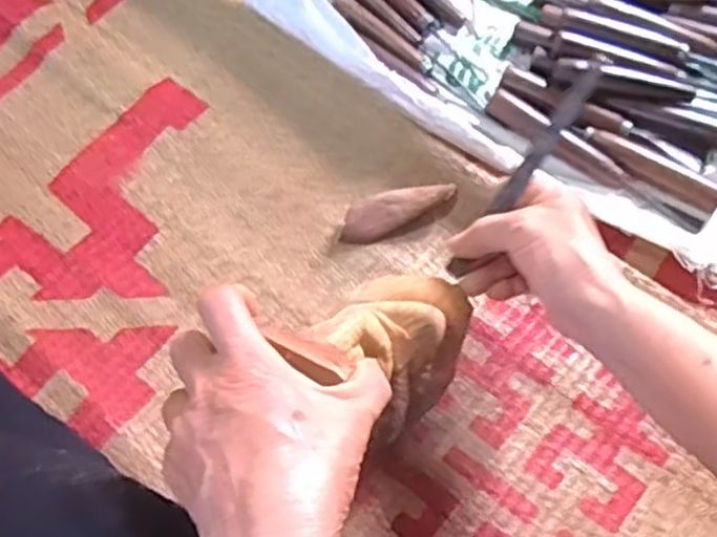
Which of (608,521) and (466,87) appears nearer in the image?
(608,521)

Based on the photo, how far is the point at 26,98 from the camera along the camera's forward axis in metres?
0.65

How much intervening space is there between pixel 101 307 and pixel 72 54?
22.7 centimetres

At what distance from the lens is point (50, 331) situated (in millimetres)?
573

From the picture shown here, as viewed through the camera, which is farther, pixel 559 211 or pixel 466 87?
pixel 466 87

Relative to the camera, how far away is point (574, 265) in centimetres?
43.6

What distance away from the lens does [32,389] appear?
55.8cm

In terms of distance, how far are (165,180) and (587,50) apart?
34.8 centimetres

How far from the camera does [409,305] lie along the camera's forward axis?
478mm

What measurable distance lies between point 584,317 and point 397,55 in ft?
1.00

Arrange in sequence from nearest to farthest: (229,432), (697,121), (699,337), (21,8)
(229,432) → (699,337) → (697,121) → (21,8)

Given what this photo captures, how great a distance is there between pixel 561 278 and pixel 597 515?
0.18 meters

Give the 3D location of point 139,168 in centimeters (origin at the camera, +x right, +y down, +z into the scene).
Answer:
(-17.3, -7.9, 62.7)

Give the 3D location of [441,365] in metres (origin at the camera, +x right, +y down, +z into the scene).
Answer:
(0.053, 0.062, 0.500)

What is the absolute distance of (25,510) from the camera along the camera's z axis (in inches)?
14.48

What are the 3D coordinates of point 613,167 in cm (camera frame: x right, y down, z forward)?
(19.8, -7.9, 60.4)

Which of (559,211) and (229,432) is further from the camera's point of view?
(559,211)

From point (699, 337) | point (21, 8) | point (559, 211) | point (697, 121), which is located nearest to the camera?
point (699, 337)

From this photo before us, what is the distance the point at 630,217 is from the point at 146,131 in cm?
39.0

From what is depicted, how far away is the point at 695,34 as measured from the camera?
63.8cm

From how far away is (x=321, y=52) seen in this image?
24.56 inches

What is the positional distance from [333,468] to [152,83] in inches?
17.26

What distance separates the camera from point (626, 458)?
0.53 m
